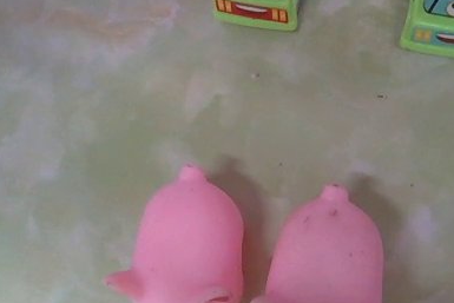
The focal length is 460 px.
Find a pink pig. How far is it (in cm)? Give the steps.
Location: (182, 283)
Endpoints: (137, 233), (242, 292)
Size in the image = √((242 - 137)² + (292 - 233)²) = 120 px
Real size ≈ 3.3 cm
Distance from the camera = focal length × real size / size in the image = 460 × 3.3 / 120 = 12.7 cm
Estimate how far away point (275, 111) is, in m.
0.154
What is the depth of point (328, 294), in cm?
11.2
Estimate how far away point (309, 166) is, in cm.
14.7
